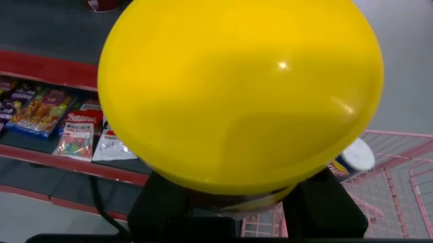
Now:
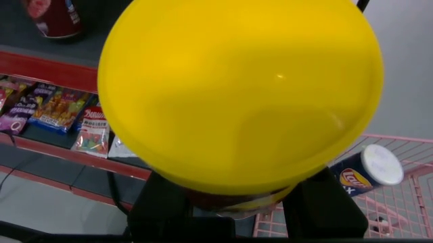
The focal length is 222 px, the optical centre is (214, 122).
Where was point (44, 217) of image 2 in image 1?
[19, 230]
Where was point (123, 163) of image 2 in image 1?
[108, 166]
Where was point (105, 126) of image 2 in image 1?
[89, 129]
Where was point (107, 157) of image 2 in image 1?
[91, 161]
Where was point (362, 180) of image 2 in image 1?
[340, 168]
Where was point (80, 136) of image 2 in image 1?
[63, 140]
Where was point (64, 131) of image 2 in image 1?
[45, 135]
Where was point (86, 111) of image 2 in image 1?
[69, 114]
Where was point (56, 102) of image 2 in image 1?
[36, 107]
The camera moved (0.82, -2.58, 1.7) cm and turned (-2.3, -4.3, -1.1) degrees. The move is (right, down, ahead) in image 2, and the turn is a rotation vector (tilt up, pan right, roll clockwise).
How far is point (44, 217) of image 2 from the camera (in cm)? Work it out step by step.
In image 1: (19, 230)
Lens distortion: small
Corrected for the turn = (19, 230) rotated by (2.3, 4.3, 1.1) degrees = (48, 210)
Disparity in y = 210 - 217 = -7 px, too small to triangulate
Estimated depth ≈ 108.7 cm
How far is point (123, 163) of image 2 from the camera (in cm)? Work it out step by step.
In image 1: (108, 166)
Lens distortion: small
Corrected for the turn = (108, 166) rotated by (2.3, 4.3, 1.1) degrees = (128, 154)
Disparity in y = 154 - 163 = -9 px, too small to triangulate
Estimated depth ≈ 69.5 cm
